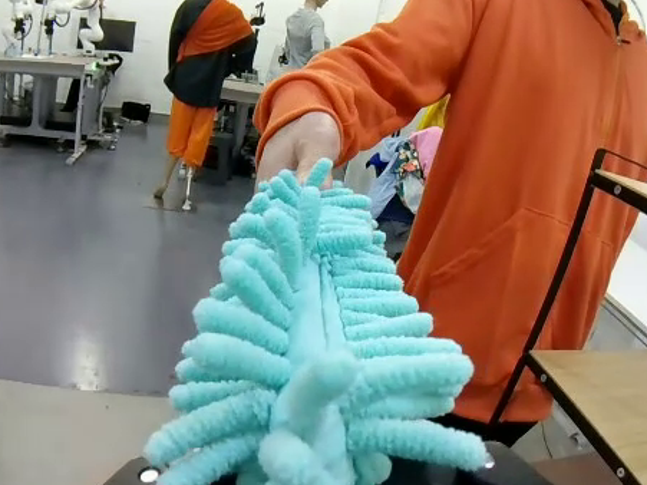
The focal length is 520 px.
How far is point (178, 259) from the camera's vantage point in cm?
279.0

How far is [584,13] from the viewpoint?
59.1 cm

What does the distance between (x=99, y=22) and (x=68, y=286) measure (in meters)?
3.010

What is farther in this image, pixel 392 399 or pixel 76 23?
pixel 76 23

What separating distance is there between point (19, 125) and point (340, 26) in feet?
11.623

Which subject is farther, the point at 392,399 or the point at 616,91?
the point at 616,91

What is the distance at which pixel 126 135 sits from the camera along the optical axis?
5011 millimetres

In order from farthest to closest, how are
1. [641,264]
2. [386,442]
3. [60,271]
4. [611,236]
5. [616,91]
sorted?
[60,271] → [641,264] → [611,236] → [616,91] → [386,442]

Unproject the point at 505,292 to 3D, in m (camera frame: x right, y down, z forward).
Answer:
(0.238, 0.064, 0.650)

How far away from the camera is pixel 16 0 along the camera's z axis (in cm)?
357.0

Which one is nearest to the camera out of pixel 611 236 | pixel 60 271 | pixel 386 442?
pixel 386 442

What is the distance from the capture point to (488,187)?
636 millimetres

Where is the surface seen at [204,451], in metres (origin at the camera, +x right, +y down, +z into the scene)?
(-0.019, 0.035, 0.081)

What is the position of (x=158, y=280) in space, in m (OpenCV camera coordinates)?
(-0.827, 0.193, 2.523)

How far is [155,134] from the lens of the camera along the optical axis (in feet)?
17.554

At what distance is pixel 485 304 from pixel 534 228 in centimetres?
11.8

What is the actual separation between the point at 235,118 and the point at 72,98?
181.7 cm

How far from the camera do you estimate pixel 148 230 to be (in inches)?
119.82

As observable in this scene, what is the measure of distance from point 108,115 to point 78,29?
3.837 ft

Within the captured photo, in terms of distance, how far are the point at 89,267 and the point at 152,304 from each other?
0.460 m

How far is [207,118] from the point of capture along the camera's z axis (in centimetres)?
329.3

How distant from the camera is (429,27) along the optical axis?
0.583m

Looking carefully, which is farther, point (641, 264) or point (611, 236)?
point (641, 264)
